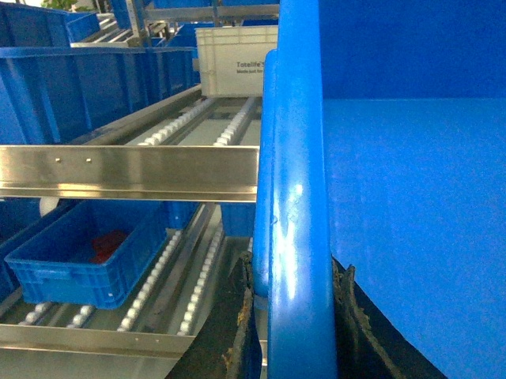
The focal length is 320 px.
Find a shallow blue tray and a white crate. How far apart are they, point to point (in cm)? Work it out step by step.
Shallow blue tray: at (86, 257), depth ≈ 108.2 cm
White crate: at (236, 59), depth ≈ 116.0 cm
Offset across the image ≈ 87.3 cm
Depth offset = 116.0 - 108.2 = 7.8 cm
Total distance = sqrt(offset across the image^2 + depth offset^2) = sqrt(87.3^2 + 7.8^2) = 87.6 cm
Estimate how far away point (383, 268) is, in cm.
23.0
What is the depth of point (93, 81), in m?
0.663
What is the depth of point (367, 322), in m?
0.070
